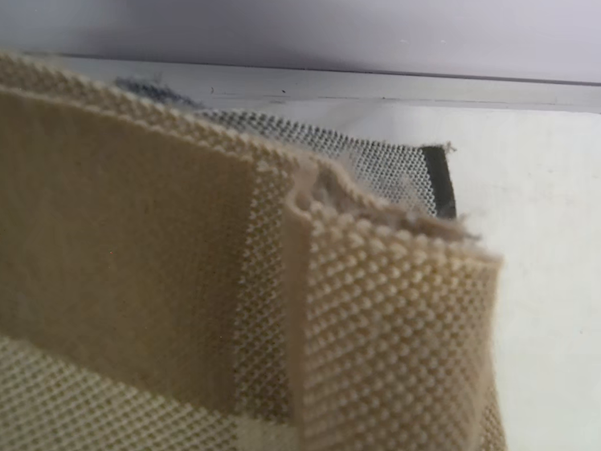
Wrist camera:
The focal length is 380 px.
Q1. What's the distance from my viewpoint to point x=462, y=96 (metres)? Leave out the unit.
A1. 0.206

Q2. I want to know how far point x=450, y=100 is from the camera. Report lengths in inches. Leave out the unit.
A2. 8.1

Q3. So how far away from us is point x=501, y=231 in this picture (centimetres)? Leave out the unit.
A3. 18.4

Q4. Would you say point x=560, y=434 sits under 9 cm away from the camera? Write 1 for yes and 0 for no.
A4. 0

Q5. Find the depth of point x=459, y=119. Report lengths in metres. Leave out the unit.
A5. 0.202

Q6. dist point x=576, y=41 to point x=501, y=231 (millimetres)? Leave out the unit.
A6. 99

